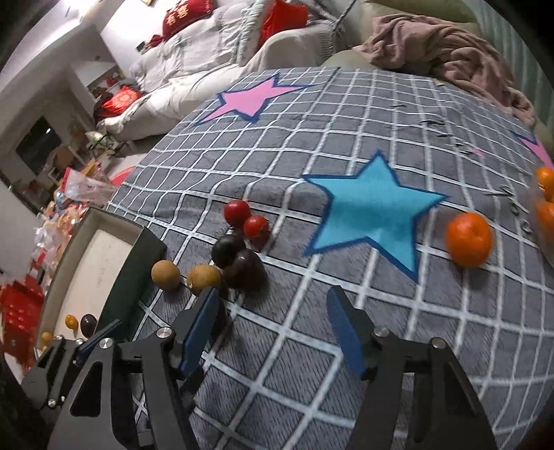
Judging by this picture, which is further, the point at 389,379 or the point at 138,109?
the point at 138,109

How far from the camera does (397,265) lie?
0.128 meters

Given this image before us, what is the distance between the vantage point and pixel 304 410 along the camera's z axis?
3.84 inches

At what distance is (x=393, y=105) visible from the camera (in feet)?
0.742

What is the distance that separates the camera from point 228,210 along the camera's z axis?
0.174 metres

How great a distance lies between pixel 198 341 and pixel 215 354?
6.5 cm

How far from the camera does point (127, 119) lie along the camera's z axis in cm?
149.9

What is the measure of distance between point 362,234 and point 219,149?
0.710 ft

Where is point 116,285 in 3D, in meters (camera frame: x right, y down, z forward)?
(-0.137, 0.043, 0.148)

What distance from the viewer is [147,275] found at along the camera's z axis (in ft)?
0.591

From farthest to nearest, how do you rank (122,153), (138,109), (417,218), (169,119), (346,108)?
(122,153) → (138,109) → (169,119) → (346,108) → (417,218)

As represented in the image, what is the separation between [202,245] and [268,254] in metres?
0.064

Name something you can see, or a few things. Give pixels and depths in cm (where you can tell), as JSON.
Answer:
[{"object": "orange", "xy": [468, 239]}, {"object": "checked cloth", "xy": [346, 114], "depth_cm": 23.5}]

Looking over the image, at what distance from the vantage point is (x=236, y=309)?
14.6 centimetres

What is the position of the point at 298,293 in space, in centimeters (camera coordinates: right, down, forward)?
(1.8, 3.8, 14.0)

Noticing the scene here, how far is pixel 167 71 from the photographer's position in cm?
145.1

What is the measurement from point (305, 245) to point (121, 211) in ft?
0.927

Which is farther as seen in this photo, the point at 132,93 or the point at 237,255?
the point at 132,93
